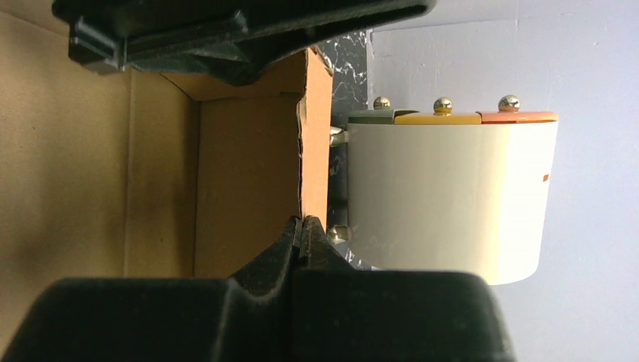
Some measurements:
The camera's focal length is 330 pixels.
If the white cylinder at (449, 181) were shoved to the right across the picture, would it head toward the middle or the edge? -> the edge
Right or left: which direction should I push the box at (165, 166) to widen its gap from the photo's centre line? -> left
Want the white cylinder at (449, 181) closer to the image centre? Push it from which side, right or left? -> right
